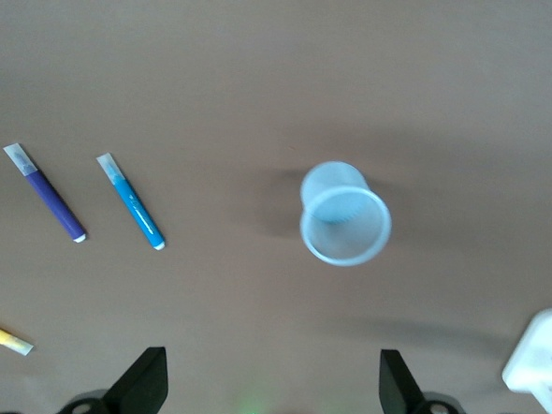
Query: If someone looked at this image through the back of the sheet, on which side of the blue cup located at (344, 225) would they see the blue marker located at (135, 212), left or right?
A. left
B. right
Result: B
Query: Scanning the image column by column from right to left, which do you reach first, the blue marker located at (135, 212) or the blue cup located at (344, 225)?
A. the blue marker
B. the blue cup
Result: B
